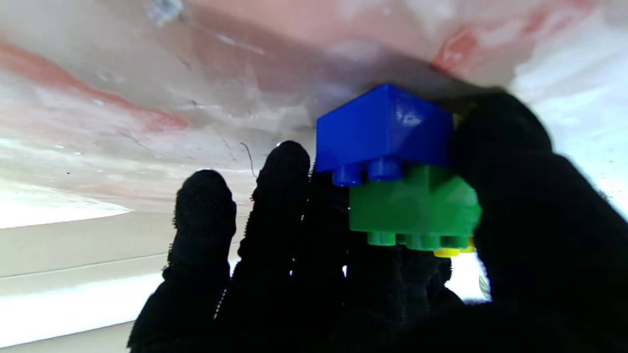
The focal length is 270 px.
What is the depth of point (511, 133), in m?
0.066
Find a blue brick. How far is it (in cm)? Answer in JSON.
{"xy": [386, 131], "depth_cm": 6.7}
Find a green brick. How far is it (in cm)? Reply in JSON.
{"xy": [422, 207], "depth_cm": 7.2}
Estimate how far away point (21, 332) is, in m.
0.300
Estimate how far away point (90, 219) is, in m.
0.360
